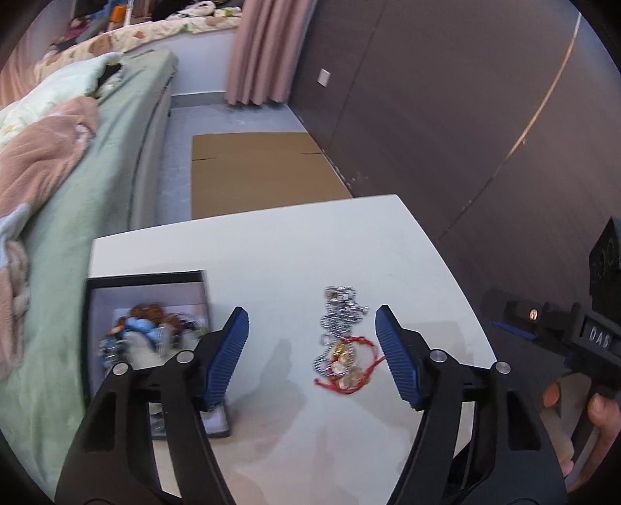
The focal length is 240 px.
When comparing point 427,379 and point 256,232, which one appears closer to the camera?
point 427,379

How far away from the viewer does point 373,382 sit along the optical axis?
7.85 inches

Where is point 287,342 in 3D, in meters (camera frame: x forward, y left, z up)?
(0.206, 0.021, -0.084)

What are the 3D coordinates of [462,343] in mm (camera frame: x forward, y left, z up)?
(243, -194, -120)

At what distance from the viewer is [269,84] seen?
1.30 meters

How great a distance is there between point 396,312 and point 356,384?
9.7 centimetres

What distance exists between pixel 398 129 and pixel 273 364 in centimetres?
85.1

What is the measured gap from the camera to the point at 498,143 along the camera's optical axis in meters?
0.44

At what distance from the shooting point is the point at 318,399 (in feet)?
0.59

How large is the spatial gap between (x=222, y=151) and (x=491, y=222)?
114.9 centimetres

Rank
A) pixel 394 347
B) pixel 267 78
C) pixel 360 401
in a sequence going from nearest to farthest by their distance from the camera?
1. pixel 394 347
2. pixel 360 401
3. pixel 267 78

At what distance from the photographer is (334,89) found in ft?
3.36

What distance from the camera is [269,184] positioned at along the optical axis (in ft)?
3.23

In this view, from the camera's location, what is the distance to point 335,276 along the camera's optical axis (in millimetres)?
260

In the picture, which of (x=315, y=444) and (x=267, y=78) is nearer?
(x=315, y=444)

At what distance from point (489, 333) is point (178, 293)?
76.5 centimetres

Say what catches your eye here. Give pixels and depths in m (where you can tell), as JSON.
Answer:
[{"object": "dark wall", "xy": [446, 97], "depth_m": 0.535}, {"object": "black box", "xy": [148, 280], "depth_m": 0.149}, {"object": "white table", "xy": [272, 249], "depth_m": 0.259}, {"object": "silver chain bracelet", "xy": [340, 311]}]

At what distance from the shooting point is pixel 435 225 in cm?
69.7
